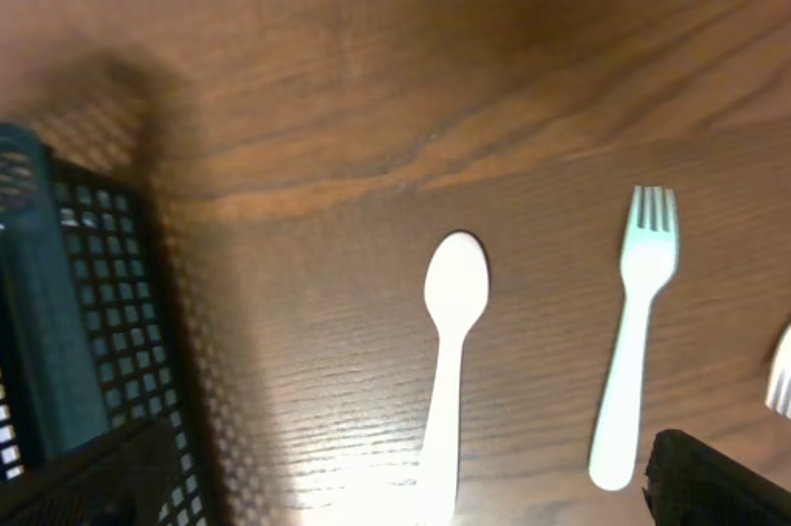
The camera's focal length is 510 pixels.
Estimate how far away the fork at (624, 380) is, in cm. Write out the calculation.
True size ≈ 16.2 cm
Opposite edges: (603, 487), (663, 188)
Size in the image = sqrt((663 - 603)^2 + (487 - 188)^2) = 305 px
Distance from the camera = focal length * true size / size in the image = 510 * 16.2 / 305 = 27.1 cm
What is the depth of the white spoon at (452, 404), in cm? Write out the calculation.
True size ≈ 16.2 cm
Opposite edges: (448, 521), (459, 232)
Size in the image = sqrt((459 - 448)^2 + (521 - 232)^2) = 289 px
Distance from the camera = focal length * true size / size in the image = 510 * 16.2 / 289 = 28.6 cm
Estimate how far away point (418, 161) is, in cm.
27.7
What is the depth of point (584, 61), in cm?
26.3
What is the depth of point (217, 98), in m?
0.29
